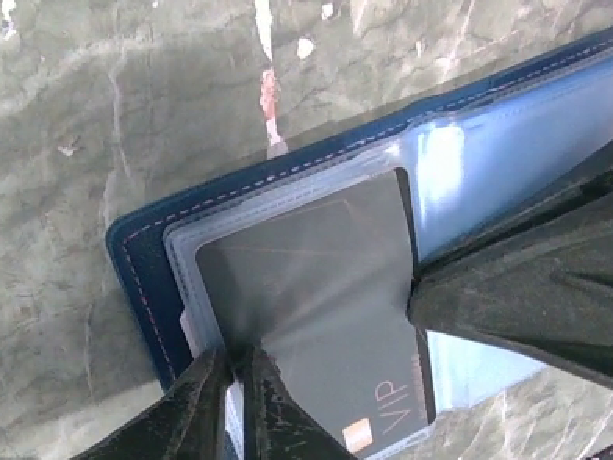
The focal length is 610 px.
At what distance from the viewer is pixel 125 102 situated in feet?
0.39

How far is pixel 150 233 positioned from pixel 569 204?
0.317ft

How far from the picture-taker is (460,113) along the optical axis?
0.16 m

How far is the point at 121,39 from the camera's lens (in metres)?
0.12

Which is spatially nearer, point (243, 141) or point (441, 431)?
point (243, 141)

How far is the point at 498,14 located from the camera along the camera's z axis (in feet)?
0.52

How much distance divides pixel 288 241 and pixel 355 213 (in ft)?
0.06

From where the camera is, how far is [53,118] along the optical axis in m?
0.11

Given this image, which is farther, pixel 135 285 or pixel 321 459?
pixel 135 285

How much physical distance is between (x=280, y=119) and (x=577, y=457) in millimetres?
224

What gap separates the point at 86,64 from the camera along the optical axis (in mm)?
114

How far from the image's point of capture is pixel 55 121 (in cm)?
11.4

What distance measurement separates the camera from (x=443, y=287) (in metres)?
0.15

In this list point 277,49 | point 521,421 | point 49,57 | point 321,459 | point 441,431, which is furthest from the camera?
point 521,421

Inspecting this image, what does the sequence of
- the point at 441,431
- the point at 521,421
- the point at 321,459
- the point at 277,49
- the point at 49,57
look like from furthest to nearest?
the point at 521,421 > the point at 441,431 > the point at 277,49 > the point at 49,57 > the point at 321,459

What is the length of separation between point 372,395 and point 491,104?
3.31 inches

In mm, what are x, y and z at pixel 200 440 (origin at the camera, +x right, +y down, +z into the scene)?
(-15, 30, 85)

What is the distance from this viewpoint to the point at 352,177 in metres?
0.15

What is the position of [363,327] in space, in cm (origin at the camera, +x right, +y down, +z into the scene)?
(1.5, 2.6, 16.3)

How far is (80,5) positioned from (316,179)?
0.06 meters

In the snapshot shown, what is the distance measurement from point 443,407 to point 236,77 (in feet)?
0.41

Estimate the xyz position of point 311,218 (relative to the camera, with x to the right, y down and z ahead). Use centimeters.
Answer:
(0.1, -0.3, 14.5)

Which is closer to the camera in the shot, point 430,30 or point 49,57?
point 49,57
